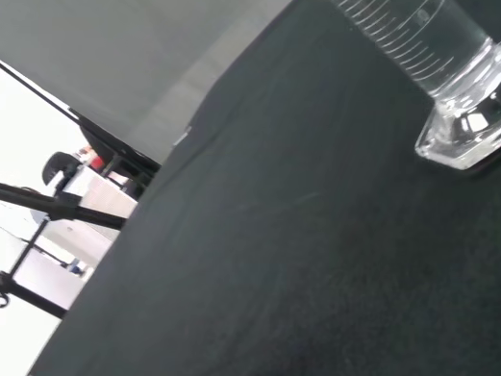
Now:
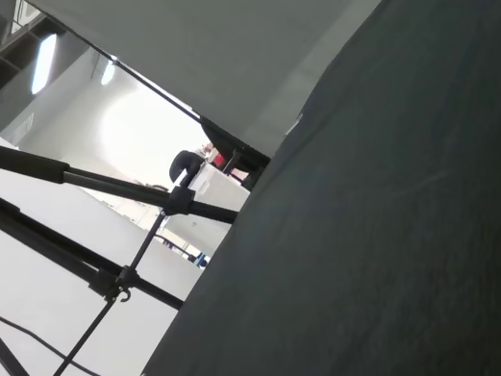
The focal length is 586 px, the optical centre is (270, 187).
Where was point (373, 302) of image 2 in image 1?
[258, 294]
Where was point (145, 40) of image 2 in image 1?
[23, 37]
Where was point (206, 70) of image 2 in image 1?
[89, 72]
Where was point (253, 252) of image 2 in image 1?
[146, 256]
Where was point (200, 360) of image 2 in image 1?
[95, 356]
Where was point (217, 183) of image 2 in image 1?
[96, 187]
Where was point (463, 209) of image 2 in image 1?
[327, 222]
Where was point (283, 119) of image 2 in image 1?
[167, 126]
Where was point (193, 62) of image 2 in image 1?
[75, 63]
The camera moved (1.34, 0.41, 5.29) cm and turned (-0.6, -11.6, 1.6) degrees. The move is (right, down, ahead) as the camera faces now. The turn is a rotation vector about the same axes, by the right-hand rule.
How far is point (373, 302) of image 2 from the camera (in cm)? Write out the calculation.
Same point in image 1: (258, 294)
Lens distortion: small
Corrected for the turn = (258, 294) rotated by (0.6, 11.6, -1.6) degrees = (381, 288)
Parallax in y = 288 - 302 = -14 px
Pixels from centre = 288 - 187 = 101 px
Depth = (focal length × move down - pixels from centre × move ahead) / parallax = (586 × 0.41 - 101 × 5.29) / (-14) = (240.26 - 534.29) / (-14) = -294.03 / (-14) = 21.0 cm
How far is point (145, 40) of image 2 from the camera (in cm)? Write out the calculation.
Same point in image 1: (23, 37)
Lens distortion: small
Corrected for the turn = (23, 37) rotated by (0.6, 11.6, -1.6) degrees = (149, 45)
Parallax in y = 45 - 40 = 5 px, too small to triangulate
Depth by eye ≈ 215.2 cm
